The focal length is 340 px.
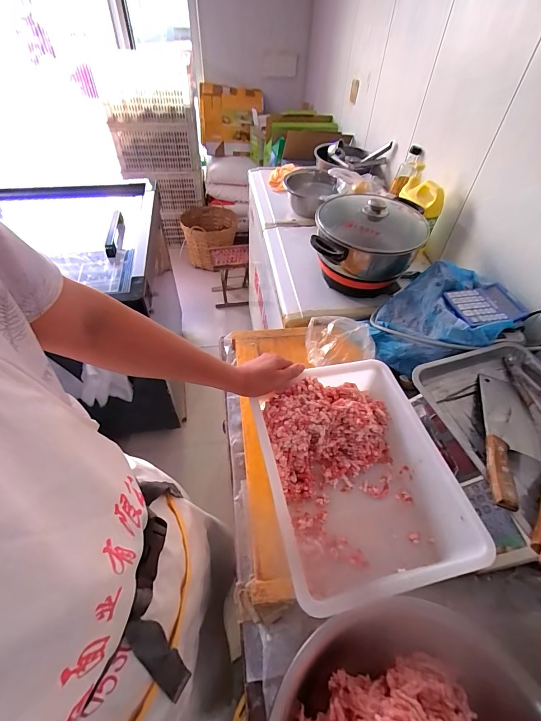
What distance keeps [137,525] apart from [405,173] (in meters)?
1.369

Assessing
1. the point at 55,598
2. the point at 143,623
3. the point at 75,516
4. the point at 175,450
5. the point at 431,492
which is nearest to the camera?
the point at 55,598

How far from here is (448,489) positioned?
542mm

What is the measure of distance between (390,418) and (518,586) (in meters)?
0.326

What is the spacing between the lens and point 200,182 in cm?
222.8

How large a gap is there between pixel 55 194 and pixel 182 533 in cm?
152.7

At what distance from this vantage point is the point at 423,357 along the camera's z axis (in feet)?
2.549

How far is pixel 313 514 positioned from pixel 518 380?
0.514 m

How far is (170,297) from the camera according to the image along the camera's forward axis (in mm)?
2098

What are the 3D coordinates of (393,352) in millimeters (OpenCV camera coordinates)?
(290, -19, 813)

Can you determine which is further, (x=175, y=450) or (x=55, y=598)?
(x=175, y=450)

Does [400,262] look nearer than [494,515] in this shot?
No

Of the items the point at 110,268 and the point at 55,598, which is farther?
the point at 110,268

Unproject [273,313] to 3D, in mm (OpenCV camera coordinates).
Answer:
(19, -289, 2126)

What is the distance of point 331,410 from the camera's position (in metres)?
0.625

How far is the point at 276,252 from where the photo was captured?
4.064 feet

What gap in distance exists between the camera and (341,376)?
688 mm

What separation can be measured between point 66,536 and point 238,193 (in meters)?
2.402

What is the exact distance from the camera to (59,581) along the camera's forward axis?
218mm

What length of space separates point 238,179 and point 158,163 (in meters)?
0.480

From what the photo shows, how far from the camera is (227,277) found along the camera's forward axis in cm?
220.4

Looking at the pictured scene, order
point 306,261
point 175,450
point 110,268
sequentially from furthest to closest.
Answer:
point 175,450, point 306,261, point 110,268

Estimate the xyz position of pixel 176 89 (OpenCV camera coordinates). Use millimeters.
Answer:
(-471, -1350, 1717)
